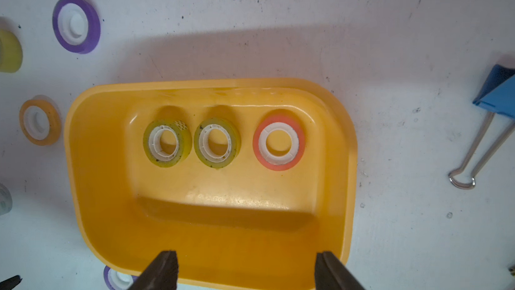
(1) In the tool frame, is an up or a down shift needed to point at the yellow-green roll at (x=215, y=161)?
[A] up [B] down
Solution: [B] down
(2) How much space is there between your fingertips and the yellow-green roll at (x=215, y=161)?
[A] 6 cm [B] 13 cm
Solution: [B] 13 cm
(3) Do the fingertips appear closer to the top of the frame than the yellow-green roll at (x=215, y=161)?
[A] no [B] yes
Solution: [A] no
